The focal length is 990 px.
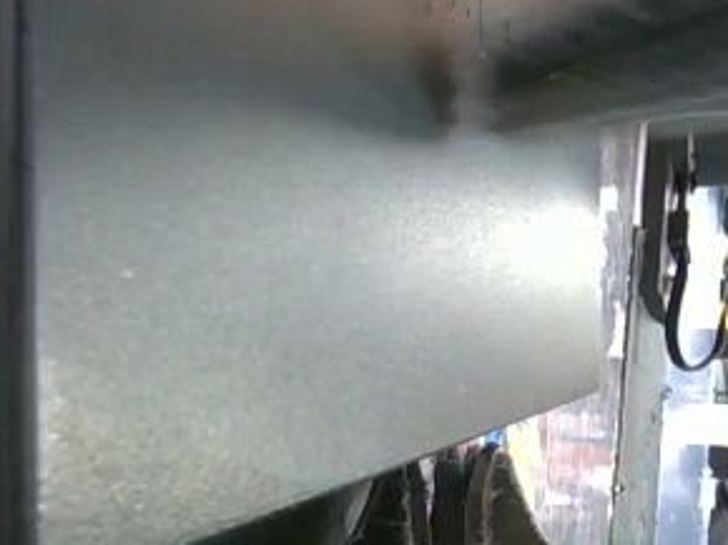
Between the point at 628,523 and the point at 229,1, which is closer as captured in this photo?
the point at 229,1

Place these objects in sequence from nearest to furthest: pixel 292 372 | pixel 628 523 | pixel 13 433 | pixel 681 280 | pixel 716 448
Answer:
pixel 13 433, pixel 292 372, pixel 628 523, pixel 681 280, pixel 716 448

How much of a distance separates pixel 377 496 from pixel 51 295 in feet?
0.251

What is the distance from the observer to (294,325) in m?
0.075

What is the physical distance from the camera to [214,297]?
65 mm

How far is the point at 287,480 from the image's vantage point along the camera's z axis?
0.073 metres

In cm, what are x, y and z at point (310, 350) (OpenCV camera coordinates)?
(-0.4, 0.6, 7.8)

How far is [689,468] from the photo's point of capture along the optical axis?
685mm

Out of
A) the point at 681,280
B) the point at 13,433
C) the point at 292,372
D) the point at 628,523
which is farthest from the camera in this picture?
the point at 681,280

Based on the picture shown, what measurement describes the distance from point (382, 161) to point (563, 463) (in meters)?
0.226

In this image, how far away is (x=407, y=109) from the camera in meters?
0.098

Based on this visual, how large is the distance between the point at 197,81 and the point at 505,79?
0.040m

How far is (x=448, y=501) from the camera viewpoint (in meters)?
0.121

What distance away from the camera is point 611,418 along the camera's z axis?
1.247 feet

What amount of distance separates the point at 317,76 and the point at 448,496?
0.208 ft

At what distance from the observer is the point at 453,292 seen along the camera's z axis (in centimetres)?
10.9

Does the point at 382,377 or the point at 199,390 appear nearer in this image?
the point at 199,390

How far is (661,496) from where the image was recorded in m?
0.512

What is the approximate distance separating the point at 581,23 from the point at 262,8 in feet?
0.101

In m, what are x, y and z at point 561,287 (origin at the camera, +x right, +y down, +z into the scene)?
(0.031, 0.002, 0.154)

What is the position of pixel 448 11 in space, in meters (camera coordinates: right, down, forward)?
(0.009, -0.028, 0.109)

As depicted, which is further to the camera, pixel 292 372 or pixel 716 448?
pixel 716 448
